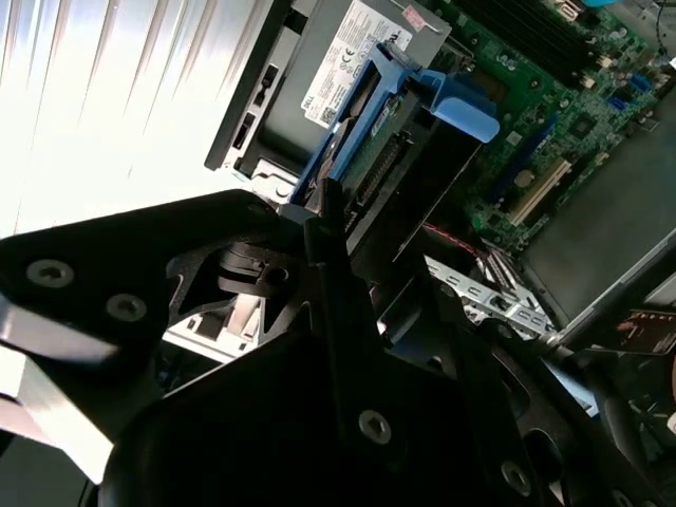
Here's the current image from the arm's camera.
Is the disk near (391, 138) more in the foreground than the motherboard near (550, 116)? Yes
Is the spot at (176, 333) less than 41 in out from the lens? Yes
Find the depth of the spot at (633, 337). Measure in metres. 0.574
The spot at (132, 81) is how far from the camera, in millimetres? 421
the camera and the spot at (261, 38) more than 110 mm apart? Yes
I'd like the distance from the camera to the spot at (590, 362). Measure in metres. 0.612
